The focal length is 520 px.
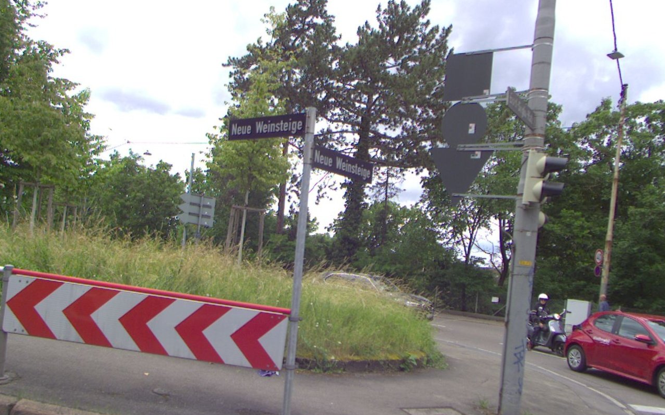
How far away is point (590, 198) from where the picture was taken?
29.9 metres

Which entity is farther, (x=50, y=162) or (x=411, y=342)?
(x=50, y=162)

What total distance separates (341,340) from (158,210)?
40.7 meters

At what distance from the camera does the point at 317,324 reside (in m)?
7.33

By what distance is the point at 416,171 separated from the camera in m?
36.0

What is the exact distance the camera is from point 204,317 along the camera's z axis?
14.4 feet

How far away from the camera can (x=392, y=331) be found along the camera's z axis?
8231mm

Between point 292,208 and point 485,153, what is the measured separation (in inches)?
940

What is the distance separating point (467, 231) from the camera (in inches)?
1032

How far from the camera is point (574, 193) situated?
29.4 meters

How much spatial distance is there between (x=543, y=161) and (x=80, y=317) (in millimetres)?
5206

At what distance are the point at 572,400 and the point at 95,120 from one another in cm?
1580

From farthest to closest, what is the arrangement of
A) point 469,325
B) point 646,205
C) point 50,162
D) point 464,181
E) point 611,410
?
point 646,205 → point 469,325 → point 50,162 → point 611,410 → point 464,181

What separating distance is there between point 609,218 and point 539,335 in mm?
11010

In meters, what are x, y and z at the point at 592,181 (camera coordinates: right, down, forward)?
(12.93, -1.14, 27.12)

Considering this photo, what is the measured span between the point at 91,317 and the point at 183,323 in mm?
807

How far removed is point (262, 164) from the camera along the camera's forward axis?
11123mm

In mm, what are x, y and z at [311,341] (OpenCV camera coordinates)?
(-287, 1760, 6884)

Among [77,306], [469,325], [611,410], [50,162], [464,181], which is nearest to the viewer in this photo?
[77,306]

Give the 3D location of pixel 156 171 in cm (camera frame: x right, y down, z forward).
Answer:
(-1620, -316, 4663)

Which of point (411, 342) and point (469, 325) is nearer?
point (411, 342)

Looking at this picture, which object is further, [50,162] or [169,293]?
[50,162]

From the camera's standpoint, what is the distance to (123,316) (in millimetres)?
4336
